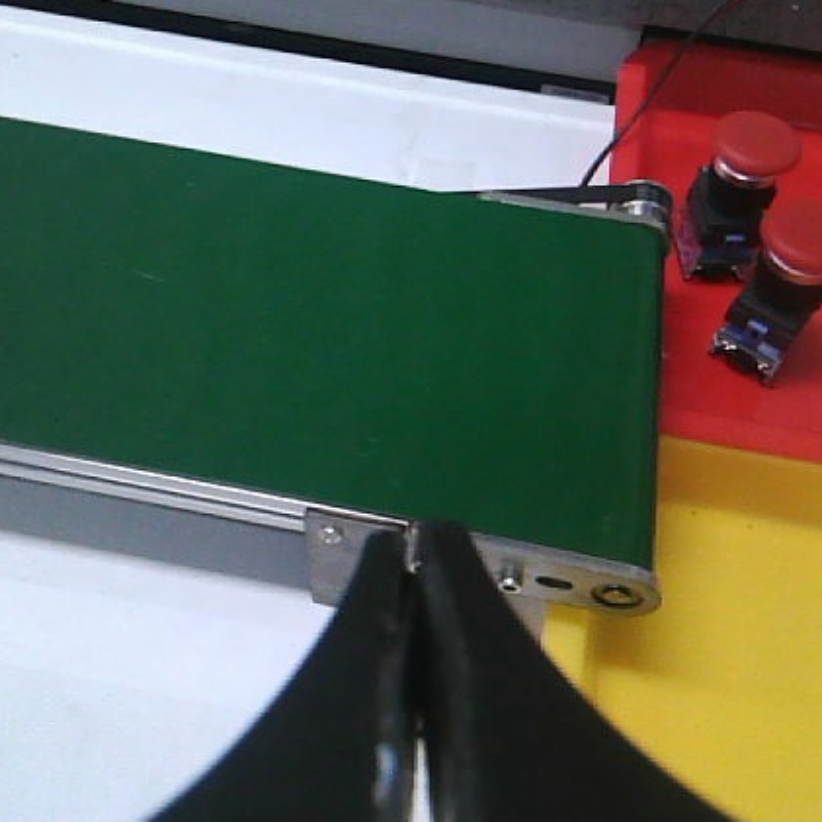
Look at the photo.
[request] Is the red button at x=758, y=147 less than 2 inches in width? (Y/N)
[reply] Y
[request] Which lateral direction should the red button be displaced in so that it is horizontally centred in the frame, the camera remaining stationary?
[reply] left
